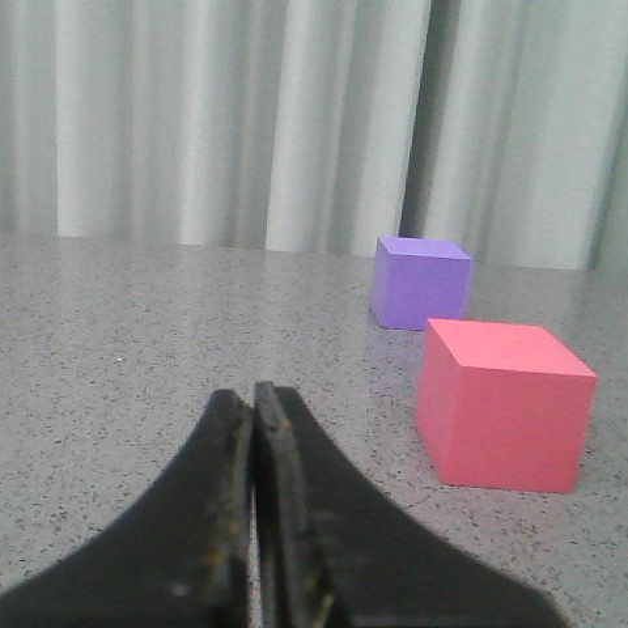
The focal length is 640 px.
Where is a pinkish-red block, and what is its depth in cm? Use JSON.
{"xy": [504, 399], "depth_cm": 28.4}
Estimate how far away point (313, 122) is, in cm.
68.3
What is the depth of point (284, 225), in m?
0.703
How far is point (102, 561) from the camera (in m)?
0.064
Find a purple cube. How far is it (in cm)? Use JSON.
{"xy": [423, 275], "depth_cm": 47.6}
